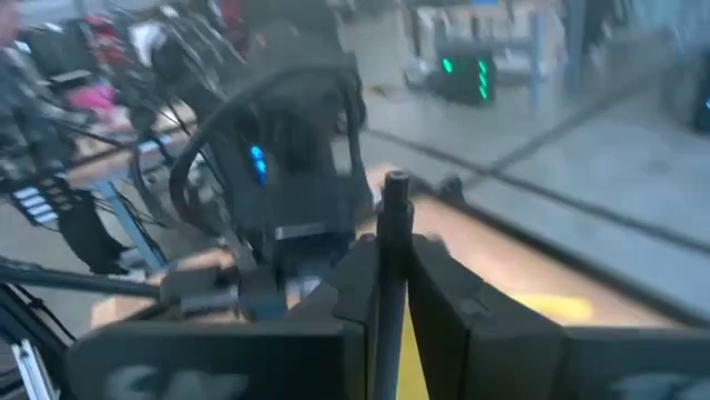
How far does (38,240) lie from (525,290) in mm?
3339

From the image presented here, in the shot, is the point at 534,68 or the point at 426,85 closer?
the point at 534,68

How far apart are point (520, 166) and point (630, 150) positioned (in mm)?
701

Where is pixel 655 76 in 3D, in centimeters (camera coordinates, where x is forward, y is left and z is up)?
(335.0, -282.1, 115.2)

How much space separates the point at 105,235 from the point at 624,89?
4.250 metres

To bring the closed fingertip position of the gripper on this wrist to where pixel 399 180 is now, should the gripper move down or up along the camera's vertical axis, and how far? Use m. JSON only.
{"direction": "up", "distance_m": 0.023}

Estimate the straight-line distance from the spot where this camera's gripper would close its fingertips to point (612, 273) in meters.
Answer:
0.544

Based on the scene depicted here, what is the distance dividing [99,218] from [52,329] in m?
1.719

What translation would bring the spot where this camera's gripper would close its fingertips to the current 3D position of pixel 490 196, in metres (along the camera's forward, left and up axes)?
(2.210, -0.863, 0.036)

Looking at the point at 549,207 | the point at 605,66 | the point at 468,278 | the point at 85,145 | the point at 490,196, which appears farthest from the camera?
the point at 605,66

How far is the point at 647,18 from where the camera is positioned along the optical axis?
12.248 feet

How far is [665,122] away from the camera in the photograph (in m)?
2.600

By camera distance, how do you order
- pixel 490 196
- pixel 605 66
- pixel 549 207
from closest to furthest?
pixel 549 207 → pixel 490 196 → pixel 605 66

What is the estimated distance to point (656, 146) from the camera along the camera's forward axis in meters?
2.379

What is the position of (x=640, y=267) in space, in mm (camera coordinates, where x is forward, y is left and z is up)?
(1592, -1275, -306)

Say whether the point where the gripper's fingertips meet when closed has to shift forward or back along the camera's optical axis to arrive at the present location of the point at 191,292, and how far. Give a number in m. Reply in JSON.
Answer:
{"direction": "forward", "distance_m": 0.115}

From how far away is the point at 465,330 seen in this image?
61mm

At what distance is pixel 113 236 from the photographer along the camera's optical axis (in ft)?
6.886

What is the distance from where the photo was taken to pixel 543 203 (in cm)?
212.3

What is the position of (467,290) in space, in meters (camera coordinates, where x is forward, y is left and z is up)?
(0.073, -0.023, -0.019)

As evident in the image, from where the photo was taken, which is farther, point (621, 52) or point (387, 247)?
point (621, 52)

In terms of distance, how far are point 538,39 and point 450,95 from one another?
40.34 inches

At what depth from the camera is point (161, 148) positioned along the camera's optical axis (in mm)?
1745

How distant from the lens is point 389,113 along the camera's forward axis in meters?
4.089

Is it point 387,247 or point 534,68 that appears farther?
point 534,68

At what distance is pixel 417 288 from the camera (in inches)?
3.48

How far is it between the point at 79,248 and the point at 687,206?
10.640 ft
